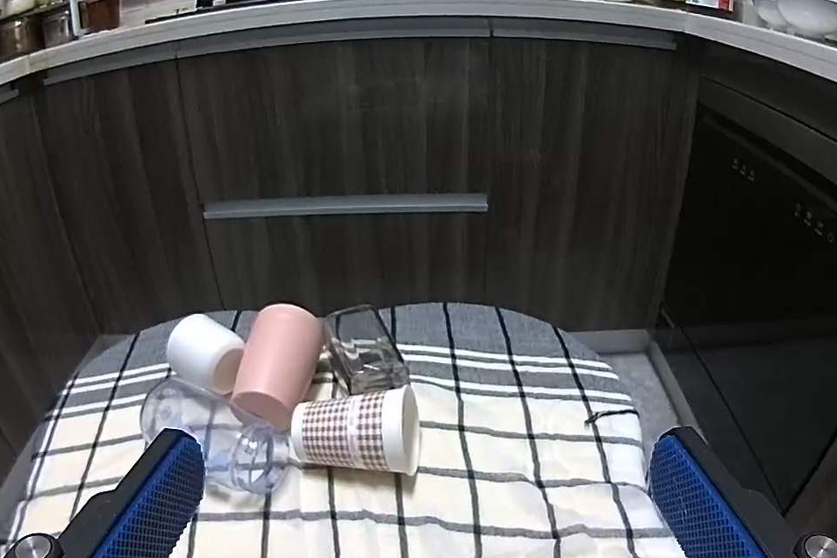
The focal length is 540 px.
> Give me the width of the pink cup at (284, 342), please.
[A] 1.2 inches
[B] 2.7 inches
[C] 1.8 inches
[D] 0.8 inches
B
> From the camera's point of view, which is nearer: the white cup at (201, 350) or the checked paper cup at (372, 429)?
[A] the checked paper cup
[B] the white cup
A
